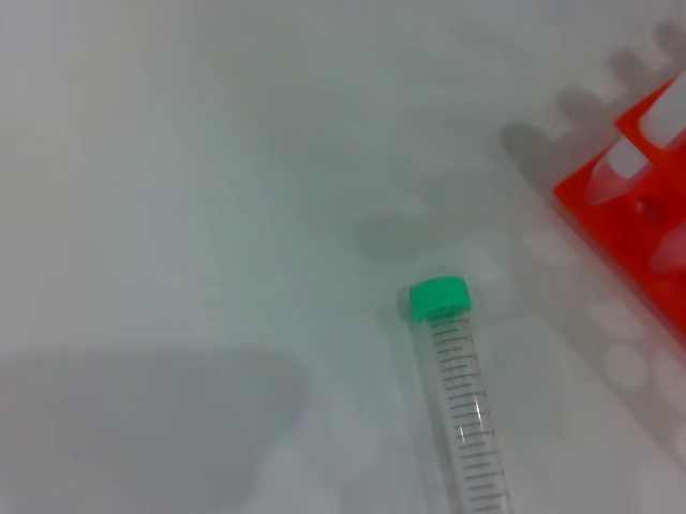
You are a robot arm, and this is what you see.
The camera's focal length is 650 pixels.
### Could you check if the point at (x=193, y=399) is closer to the camera than 160mm?
no

### What's the distance from my viewpoint to the point at (x=575, y=360)?
approx. 247mm

### in the picture how much farther away the point at (x=273, y=175) is than the point at (x=28, y=317)
approx. 38mm

### Quick check: how far is the point at (x=193, y=399) from the point at (x=273, y=175)?
approx. 92mm

### Report the point-to-point distance between the point at (x=28, y=317) and the point at (x=344, y=331).
approx. 107mm

### distance camera the point at (x=193, y=201)
approx. 246mm

### Determine whether the point at (x=147, y=288) is positioned at a distance of less than 100mm from the camera.
no

### What's the distance to the point at (x=344, y=331) from the camera position?
approx. 236mm

